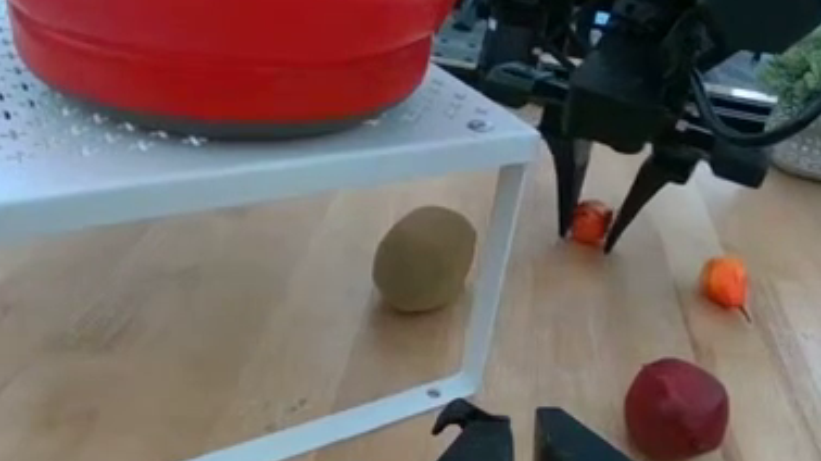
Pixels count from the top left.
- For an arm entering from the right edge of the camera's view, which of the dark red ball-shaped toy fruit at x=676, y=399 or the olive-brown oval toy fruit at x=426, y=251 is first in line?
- The dark red ball-shaped toy fruit
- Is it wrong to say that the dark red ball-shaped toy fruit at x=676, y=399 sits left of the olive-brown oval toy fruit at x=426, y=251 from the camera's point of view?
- Yes
